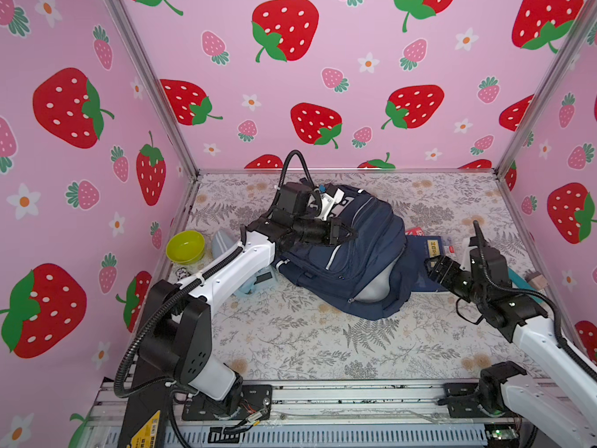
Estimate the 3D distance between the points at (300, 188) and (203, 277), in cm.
27.5
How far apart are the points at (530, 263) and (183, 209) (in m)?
1.188
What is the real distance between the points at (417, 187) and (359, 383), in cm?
69.1
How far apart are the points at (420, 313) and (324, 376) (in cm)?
30.6
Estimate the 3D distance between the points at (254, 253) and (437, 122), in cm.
83.4
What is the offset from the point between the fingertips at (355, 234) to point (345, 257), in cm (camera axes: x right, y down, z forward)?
-2.5, 5.7, -0.9
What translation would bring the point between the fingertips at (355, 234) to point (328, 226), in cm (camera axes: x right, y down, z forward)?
-6.6, -2.5, -8.0
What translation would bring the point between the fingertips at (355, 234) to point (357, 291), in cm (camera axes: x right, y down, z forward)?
0.5, 14.3, 0.7
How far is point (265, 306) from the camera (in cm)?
90.5
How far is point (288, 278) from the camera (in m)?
0.915
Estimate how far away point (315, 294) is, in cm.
89.2
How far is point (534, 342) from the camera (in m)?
0.533
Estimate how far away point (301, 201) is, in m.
0.679
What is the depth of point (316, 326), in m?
0.872
